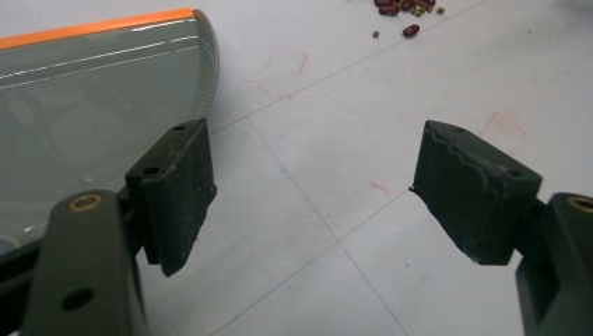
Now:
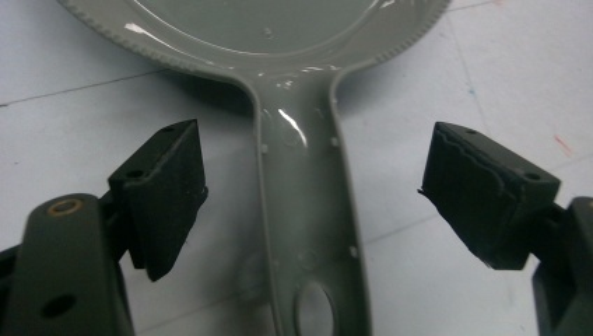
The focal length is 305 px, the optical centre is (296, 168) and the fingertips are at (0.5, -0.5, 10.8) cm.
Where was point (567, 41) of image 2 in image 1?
[357, 106]
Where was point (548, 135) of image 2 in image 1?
[364, 183]
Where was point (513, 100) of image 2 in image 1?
[324, 164]
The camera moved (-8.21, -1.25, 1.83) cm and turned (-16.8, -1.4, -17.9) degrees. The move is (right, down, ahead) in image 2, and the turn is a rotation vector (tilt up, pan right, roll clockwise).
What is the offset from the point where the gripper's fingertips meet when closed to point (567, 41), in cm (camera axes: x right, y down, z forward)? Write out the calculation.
In image 1: (357, 106)
Lens distortion: small
With the camera's turn undone = (357, 106) rotated by (16.8, 1.4, 17.9) degrees = (404, 32)
Disparity in x = 404 - 567 = -163 px
Pixels from centre = 404 - 296 = 108 px
Depth = (focal length * move right - pixels from centre * move ahead) / disparity = (305 * (-8.21) - 108 * 1.83) / (-163) = (-2504.05 - 197.64) / (-163) = -2701.69 / (-163) = 16.6 cm
Right of the camera ≈ 14.9 cm
Down from the camera ≈ -7.0 cm
From the fingertips = (right, down, depth) - fingertips = (14.9, -7.0, 16.6) - (0.5, -0.5, 10.8) = (14.4, -6.5, 5.8) cm
Would closing now pinch that exact spot? no
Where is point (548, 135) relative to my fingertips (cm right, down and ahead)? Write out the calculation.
In image 1: (364, 183)
Lens distortion: small
With the camera's turn undone = (364, 183) rotated by (16.8, 1.4, 17.9) degrees = (379, 116)
Disparity in x = 379 - 548 = -169 px
Pixels from centre = 379 - 296 = 83 px
Depth = (focal length * move right - pixels from centre * move ahead) / disparity = (305 * (-8.21) - 83 * 1.83) / (-169) = (-2504.05 - 151.89) / (-169) = -2655.94 / (-169) = 15.7 cm
Right of the camera ≈ 13.2 cm
Down from the camera ≈ -1.7 cm
From the fingertips = (right, down, depth) - fingertips = (13.2, -1.7, 15.7) - (0.5, -0.5, 10.8) = (12.7, -1.2, 4.9) cm
Would closing now pinch that exact spot? no
